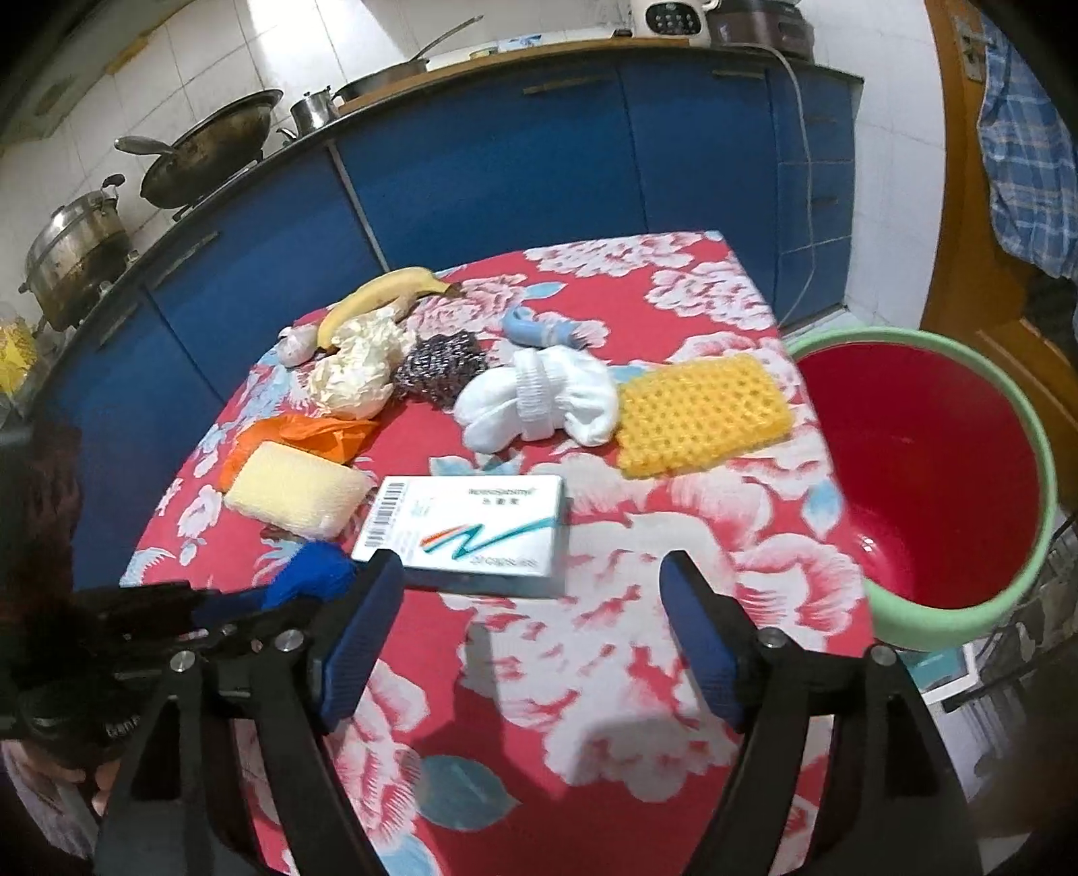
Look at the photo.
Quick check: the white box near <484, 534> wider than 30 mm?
Yes
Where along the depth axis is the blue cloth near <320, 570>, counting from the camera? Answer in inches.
6.1 in or so.
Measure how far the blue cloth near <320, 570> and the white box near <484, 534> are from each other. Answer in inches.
About 3.0 in, straight-line.
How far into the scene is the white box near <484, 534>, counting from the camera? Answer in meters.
About 0.164 m.
